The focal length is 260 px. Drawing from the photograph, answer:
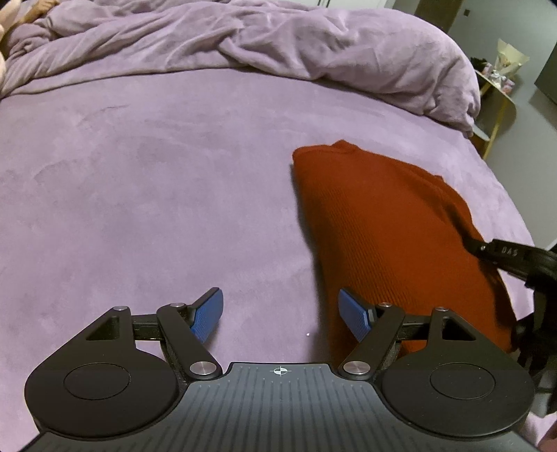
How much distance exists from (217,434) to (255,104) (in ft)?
1.20

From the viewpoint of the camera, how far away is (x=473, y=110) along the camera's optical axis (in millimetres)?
495

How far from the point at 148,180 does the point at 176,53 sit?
36.5 cm

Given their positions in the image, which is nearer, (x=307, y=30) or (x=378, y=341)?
(x=378, y=341)

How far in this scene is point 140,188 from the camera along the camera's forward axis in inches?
7.92

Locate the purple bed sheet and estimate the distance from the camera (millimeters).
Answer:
(157, 181), 211 millimeters

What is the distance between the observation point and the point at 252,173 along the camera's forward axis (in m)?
0.24

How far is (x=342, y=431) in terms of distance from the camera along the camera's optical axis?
41mm

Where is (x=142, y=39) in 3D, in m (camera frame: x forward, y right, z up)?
(0.392, -0.289, 0.413)

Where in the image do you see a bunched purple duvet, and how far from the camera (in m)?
(244,45), 0.430 m

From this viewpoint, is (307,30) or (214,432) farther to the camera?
(307,30)

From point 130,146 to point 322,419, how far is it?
271mm

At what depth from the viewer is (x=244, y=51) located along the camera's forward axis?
431 mm

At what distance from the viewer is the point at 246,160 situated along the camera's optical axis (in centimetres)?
25.4

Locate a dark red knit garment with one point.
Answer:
(390,223)

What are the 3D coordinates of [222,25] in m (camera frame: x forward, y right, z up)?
(0.413, -0.115, 0.431)

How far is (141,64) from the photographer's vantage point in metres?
0.38

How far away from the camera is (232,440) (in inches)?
1.53

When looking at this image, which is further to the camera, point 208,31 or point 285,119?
point 208,31

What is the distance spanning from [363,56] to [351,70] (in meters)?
0.04
